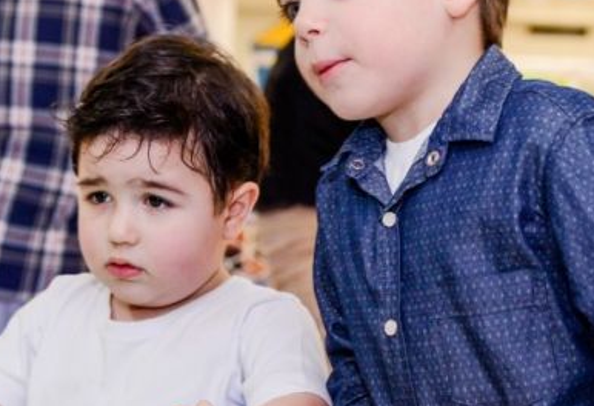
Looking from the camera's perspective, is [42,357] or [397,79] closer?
[397,79]

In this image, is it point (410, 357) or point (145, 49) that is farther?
point (145, 49)

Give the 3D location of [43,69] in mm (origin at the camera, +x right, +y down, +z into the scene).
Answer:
(-353, -186, 1711)

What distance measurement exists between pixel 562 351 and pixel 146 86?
42cm

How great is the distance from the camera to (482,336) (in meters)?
0.85

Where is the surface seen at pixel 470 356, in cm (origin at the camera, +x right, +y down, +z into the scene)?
(12, 11, 86)

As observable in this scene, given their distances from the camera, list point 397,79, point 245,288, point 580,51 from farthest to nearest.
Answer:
point 580,51 → point 245,288 → point 397,79

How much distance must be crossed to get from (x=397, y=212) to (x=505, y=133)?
0.10 metres

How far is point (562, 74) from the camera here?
178 inches

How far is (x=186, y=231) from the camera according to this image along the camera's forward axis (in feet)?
3.37

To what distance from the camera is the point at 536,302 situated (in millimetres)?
835

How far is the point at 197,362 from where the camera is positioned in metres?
1.02

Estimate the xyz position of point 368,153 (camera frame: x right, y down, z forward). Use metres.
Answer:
(0.06, -0.04, 0.96)

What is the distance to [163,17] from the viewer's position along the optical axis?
5.66 feet

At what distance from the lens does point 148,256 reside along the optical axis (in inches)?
40.0

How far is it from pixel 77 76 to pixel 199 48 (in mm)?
643

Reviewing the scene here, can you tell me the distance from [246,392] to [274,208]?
0.64m

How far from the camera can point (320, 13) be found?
0.87 meters

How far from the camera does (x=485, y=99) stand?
2.90 feet

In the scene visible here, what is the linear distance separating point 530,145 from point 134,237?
35 centimetres

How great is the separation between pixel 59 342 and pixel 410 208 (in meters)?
0.37

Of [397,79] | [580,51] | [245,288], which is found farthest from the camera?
[580,51]

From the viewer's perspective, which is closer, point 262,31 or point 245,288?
point 245,288
